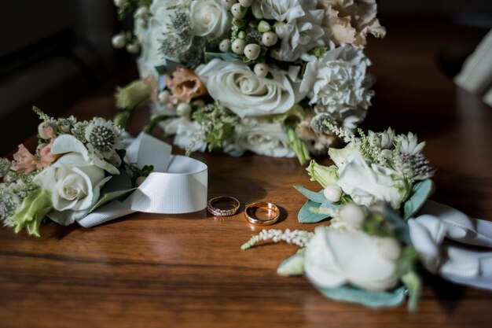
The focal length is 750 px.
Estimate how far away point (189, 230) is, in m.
0.434
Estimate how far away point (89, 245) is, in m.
0.420
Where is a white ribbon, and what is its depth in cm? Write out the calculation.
Position in the image: (159, 185)
Endpoints: (78, 221), (203, 164)
Span in the image = sqrt((203 - 78)^2 + (221 - 164)^2) = 137 px
True span ≈ 8.1 cm
Distance from the camera = focal length * true span / span in the image = 750 * 8.1 / 137 = 44.3 cm
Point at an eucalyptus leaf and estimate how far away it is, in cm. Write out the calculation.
Position in the image: (365, 296)
Endpoints: (314, 285), (404, 299)
Span in the image = sqrt((404 - 314)^2 + (299 - 285)^2) = 91 px
True span ≈ 4.5 cm
Distance from the camera = focal length * true span / span in the image = 750 * 4.5 / 91 = 37.1 cm
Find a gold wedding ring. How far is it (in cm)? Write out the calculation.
Position in the image: (262, 213)
Endpoints: (244, 211), (279, 215)
Span in the image = sqrt((279 - 244)^2 + (215 - 211)^2) = 35 px
True span ≈ 2.1 cm
Distance from the camera = focal length * true span / span in the image = 750 * 2.1 / 35 = 45.0 cm
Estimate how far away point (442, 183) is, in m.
0.489
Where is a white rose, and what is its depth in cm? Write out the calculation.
Position in the image: (248, 89)
Endpoints: (196, 73), (298, 101)
Span in the image = sqrt((298 - 196)^2 + (101 - 73)^2) = 106 px
True span ≈ 7.0 cm
Distance from the camera = focal length * true span / span in the image = 750 * 7.0 / 106 = 49.5 cm
